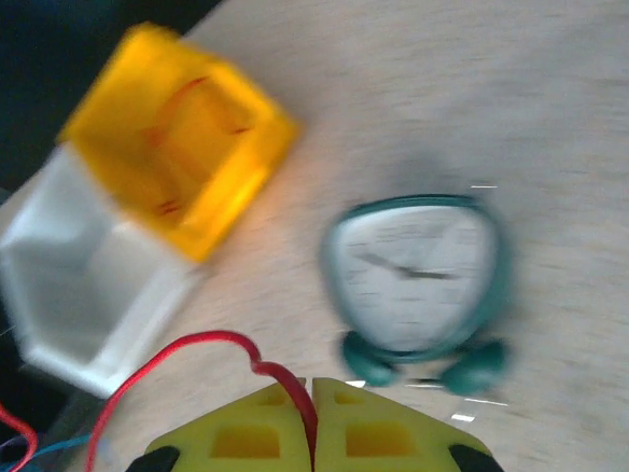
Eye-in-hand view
**need distance pixel [506, 157] to the clock located at [417, 269]
A rough figure will do.**
0.09m

**need distance pixel [612, 99] to pixel [535, 46]
A rough figure will do.**
0.06m

**need distance pixel [486, 27] to pixel [167, 40]
A rough figure will do.**
0.24m

**need distance pixel [273, 410] to pixel [427, 17]
A rough figure will do.**
0.30m

**For this image, is the camera closer to the clock located at [417, 269] or not, when compared with pixel [273, 410]? Write 1 for yes and 0 for no.**
0

**How far back from pixel [612, 99] is pixel [486, 27] along the optical axis? A rough figure will do.**
0.05m

**Which is at a greater distance from the camera, pixel [535, 46] or pixel [427, 17]?**
Pixel [427, 17]

**How far is pixel [167, 40] from me, looking through this camera? A rough figure will do.**
0.34m

